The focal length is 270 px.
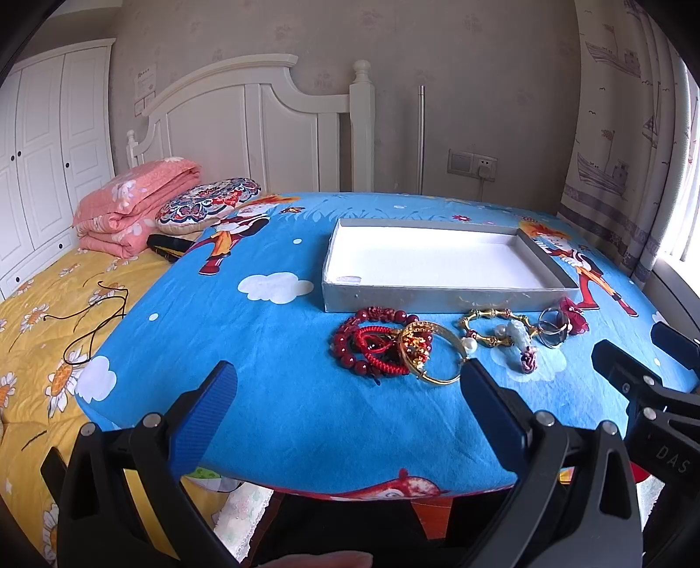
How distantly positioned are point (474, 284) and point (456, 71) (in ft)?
2.74

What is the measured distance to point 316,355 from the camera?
216 millimetres

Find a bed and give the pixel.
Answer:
[53,306]

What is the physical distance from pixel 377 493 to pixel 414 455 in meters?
0.03

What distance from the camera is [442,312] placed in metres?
0.26

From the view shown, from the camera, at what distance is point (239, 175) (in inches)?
41.44

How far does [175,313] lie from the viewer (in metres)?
0.26

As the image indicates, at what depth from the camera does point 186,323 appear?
0.25 m

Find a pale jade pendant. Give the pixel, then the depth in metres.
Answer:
(516, 334), 0.201 metres

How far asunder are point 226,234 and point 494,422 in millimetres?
461

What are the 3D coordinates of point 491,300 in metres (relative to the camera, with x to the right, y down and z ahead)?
(0.142, 0.013, 0.243)

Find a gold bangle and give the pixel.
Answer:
(438, 356)

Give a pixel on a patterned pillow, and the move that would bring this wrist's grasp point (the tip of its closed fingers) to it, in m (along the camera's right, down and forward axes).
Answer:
(206, 203), offset (-0.417, -0.280, 0.553)

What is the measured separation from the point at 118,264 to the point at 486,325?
1.15 metres

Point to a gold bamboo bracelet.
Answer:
(495, 326)

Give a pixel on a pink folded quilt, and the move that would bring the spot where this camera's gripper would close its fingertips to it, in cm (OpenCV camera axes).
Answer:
(136,206), offset (-82.9, -35.3, 64.3)

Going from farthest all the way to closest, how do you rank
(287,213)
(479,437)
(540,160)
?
(540,160) → (287,213) → (479,437)

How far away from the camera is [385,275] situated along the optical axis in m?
0.31

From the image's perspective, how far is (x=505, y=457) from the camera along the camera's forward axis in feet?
0.21

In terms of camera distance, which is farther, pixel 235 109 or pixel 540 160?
pixel 235 109

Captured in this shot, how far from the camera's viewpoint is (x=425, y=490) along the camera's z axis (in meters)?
0.12

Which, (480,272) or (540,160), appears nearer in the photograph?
(480,272)

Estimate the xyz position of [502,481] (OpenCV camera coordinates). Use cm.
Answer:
(9.7, 12.4, 11.8)
